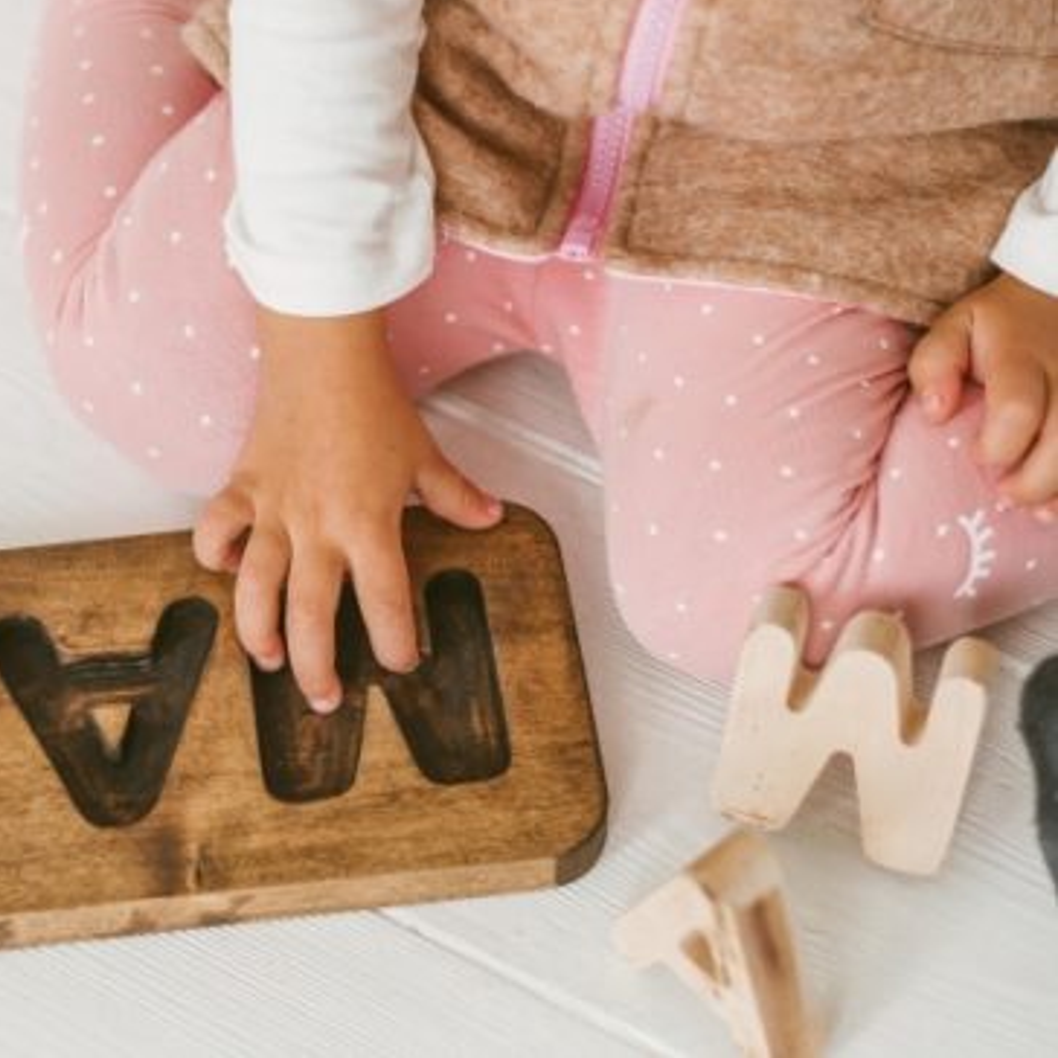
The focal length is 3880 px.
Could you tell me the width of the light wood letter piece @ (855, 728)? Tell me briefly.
The real-world width of the light wood letter piece @ (855, 728) is close to 6.3 centimetres.

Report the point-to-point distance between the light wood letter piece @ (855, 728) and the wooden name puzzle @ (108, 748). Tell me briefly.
The light wood letter piece @ (855, 728) and the wooden name puzzle @ (108, 748) are 19.4 centimetres apart.

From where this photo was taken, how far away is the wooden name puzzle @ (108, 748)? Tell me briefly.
The wooden name puzzle @ (108, 748) lies at roughly 101.2 centimetres from the camera.

